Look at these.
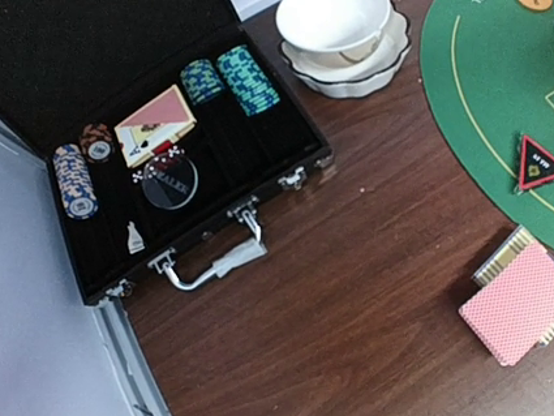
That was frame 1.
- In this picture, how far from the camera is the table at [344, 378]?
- approximately 364 millimetres
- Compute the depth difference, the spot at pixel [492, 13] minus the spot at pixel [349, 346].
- approximately 81 millimetres
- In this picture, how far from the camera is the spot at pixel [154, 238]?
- approximately 445 millimetres
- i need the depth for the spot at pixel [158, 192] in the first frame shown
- approximately 456 millimetres
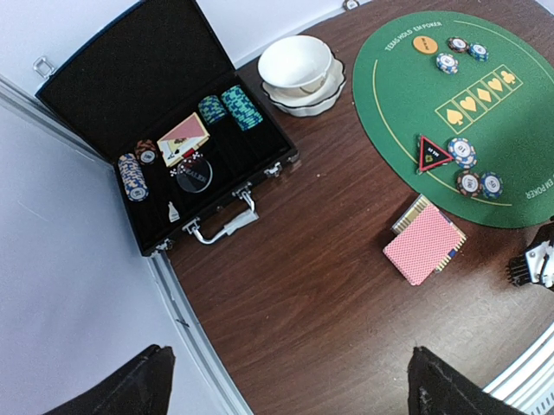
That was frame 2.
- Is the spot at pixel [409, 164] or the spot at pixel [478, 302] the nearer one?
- the spot at pixel [478, 302]
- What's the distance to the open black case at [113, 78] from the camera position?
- approximately 384 millimetres
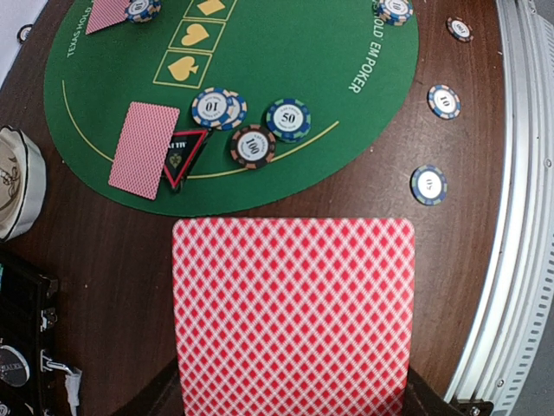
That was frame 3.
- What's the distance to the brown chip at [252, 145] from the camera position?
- approximately 248 millimetres
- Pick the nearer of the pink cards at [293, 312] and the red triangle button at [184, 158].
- the pink cards
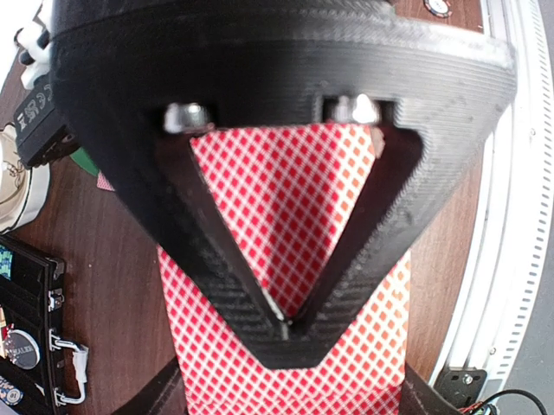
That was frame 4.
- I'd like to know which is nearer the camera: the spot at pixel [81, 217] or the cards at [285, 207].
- the cards at [285, 207]
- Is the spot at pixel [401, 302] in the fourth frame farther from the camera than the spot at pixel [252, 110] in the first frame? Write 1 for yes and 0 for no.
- 0
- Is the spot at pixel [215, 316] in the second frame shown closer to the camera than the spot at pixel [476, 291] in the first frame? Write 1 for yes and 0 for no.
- 0
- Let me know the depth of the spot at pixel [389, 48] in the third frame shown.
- approximately 266 millimetres
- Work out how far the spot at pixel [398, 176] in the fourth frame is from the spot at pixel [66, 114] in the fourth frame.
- approximately 50 millimetres
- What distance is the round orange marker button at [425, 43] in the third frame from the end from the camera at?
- approximately 452 millimetres
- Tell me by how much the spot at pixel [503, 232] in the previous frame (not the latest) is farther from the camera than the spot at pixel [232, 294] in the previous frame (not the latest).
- approximately 186 millimetres
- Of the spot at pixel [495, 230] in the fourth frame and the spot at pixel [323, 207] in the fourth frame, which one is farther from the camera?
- the spot at pixel [495, 230] in the fourth frame
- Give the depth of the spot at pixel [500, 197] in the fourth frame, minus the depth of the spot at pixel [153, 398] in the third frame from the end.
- 188 millimetres
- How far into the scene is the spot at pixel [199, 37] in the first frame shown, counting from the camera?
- approximately 486 millimetres
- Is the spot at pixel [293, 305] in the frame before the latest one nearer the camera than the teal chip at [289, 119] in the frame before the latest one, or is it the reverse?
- the spot at pixel [293, 305] in the frame before the latest one
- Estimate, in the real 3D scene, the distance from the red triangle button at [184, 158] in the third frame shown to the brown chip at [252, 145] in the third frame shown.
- approximately 64 millimetres
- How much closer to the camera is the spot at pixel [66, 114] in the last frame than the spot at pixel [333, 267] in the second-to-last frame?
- 40 millimetres
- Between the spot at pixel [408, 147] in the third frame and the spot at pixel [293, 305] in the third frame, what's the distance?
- approximately 244 millimetres
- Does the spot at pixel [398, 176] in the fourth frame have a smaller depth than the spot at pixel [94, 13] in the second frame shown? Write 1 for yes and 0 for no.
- 1
